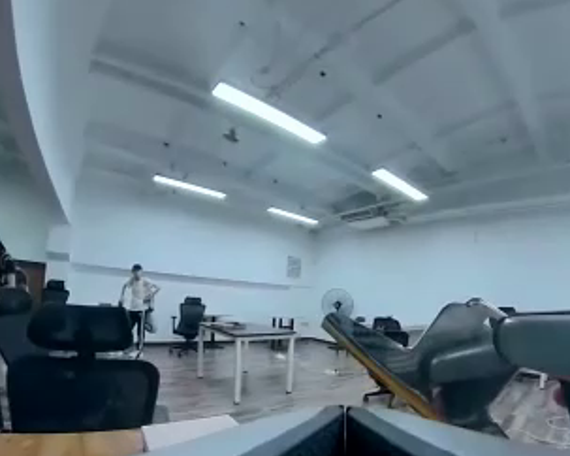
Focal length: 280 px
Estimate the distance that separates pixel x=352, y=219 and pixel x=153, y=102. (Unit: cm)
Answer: approx 442.9 centimeters
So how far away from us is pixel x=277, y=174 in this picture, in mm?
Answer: Somewhere near 5544 millimeters.
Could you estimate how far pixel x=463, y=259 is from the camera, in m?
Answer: About 4.513 meters from the camera.
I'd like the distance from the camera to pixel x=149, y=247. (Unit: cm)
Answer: 541.1 centimeters.
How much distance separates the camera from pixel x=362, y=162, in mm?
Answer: Around 4976 millimeters.
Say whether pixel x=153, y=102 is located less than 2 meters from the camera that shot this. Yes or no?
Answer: no
